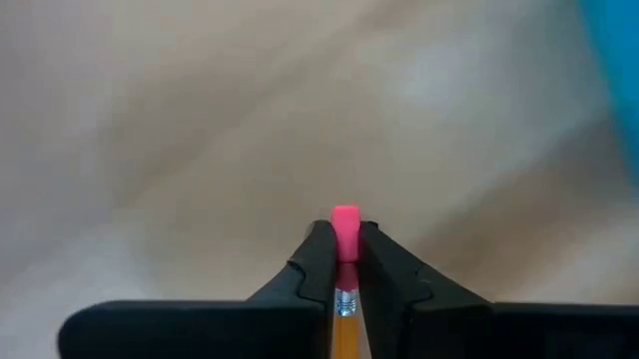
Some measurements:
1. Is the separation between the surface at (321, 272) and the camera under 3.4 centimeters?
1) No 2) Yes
1
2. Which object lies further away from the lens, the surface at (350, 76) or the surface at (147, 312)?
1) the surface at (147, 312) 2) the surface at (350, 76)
2
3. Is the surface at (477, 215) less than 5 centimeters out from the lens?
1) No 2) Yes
1
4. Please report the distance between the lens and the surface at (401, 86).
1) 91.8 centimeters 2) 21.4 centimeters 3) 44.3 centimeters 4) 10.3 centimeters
4
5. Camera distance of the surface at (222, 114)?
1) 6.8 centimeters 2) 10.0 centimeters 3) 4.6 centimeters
2
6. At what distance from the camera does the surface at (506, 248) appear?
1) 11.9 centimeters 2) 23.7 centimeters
1
